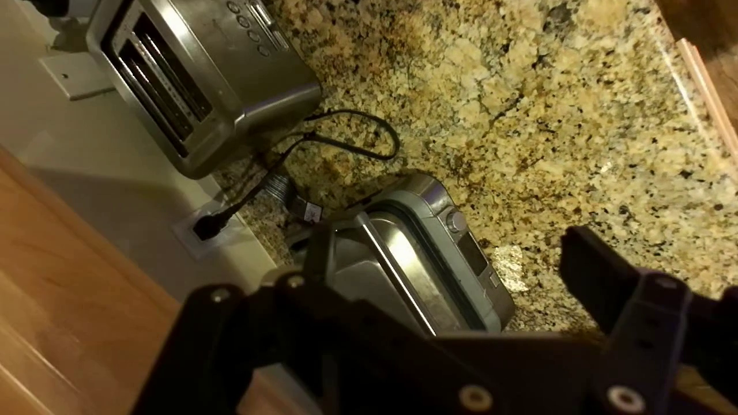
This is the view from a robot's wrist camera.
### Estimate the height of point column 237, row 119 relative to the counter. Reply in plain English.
Its height is 7.6 inches.

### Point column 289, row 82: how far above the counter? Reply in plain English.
Its height is 2.8 inches.

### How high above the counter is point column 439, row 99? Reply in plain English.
It's 0.0 inches up.

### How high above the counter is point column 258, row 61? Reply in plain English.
It's 4.3 inches up.

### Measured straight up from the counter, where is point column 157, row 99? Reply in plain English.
Its height is 7.2 inches.

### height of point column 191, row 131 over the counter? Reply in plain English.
It's 7.3 inches up.

